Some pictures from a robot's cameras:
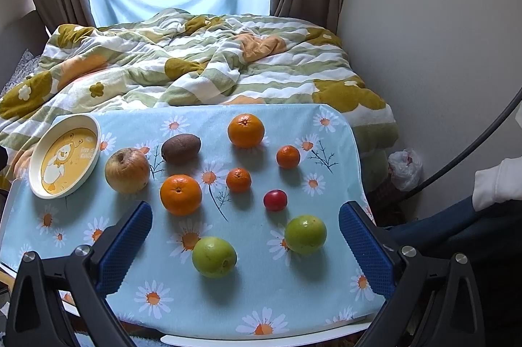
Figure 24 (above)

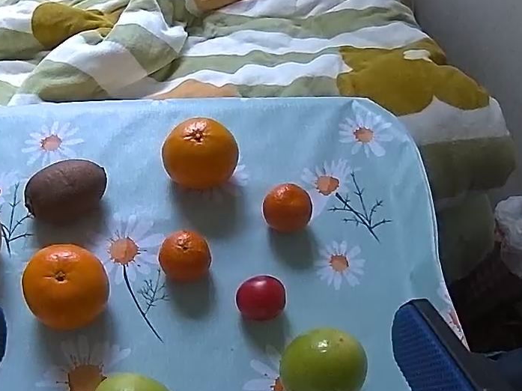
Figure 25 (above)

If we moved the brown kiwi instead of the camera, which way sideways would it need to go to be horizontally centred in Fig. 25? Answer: right
